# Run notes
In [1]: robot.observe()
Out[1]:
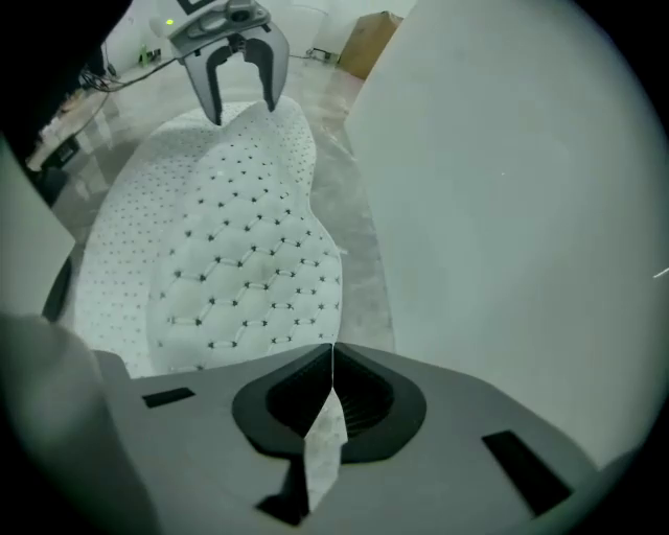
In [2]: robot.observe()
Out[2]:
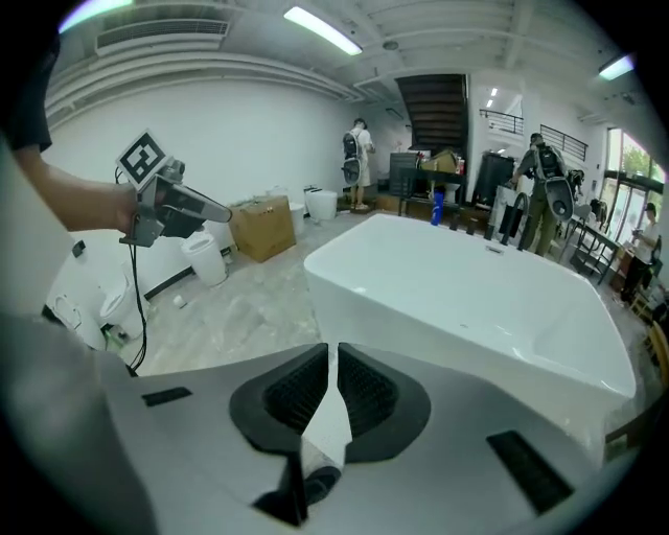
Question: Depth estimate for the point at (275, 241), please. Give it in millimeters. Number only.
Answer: 1905

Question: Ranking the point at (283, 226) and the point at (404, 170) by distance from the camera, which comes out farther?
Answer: point at (404, 170)

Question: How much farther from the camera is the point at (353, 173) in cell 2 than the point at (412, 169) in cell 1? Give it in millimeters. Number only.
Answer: 2444

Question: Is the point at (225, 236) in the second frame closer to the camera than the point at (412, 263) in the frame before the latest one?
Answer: No.

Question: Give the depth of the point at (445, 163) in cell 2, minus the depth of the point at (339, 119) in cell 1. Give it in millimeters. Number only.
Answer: 1738

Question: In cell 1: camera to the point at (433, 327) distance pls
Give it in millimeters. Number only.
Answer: 140

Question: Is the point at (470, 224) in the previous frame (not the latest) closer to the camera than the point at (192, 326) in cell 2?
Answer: Yes.

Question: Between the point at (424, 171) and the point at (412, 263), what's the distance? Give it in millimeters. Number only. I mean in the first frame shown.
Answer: 107

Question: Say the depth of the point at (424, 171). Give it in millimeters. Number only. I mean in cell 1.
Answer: 147

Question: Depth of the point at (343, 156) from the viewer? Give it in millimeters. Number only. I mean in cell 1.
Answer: 273

